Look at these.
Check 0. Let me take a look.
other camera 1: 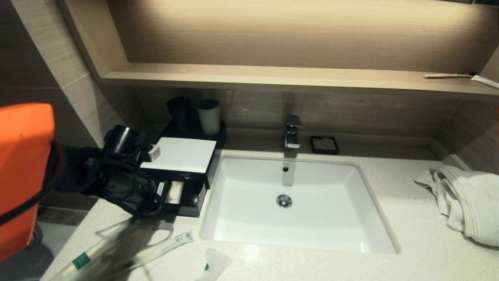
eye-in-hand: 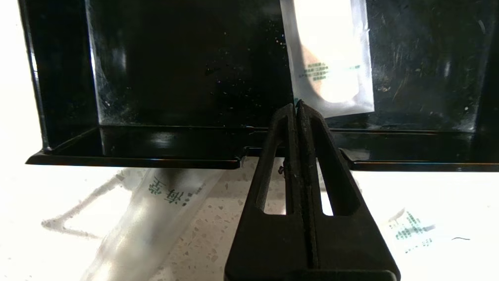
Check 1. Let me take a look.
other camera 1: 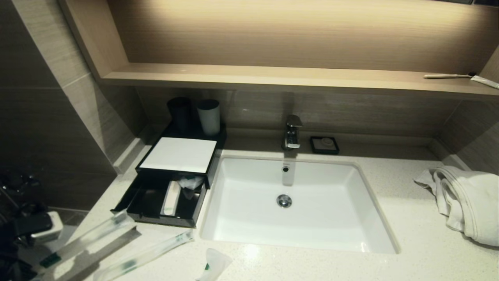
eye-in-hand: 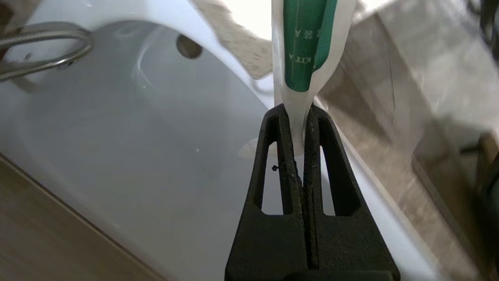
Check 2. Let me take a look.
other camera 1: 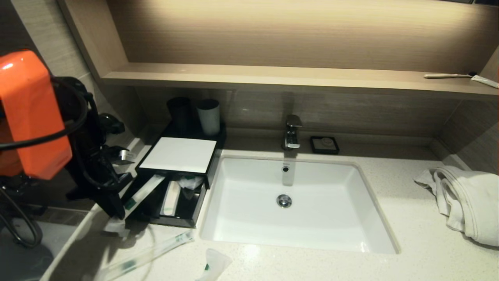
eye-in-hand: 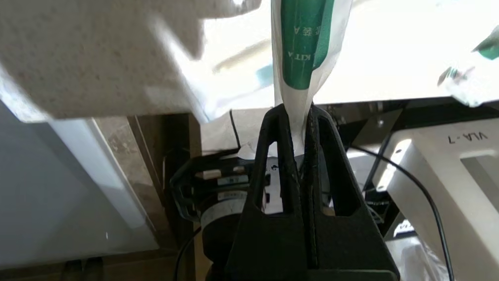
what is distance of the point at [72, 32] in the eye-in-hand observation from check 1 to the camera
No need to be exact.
51 centimetres
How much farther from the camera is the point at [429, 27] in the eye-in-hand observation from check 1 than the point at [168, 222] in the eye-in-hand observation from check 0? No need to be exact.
74 centimetres
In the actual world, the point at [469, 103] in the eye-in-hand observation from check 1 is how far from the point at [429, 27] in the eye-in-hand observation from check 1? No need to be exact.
31 centimetres
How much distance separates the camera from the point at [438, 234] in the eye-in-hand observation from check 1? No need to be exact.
58 centimetres
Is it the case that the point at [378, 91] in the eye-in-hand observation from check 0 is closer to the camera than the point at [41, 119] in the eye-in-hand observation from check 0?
no
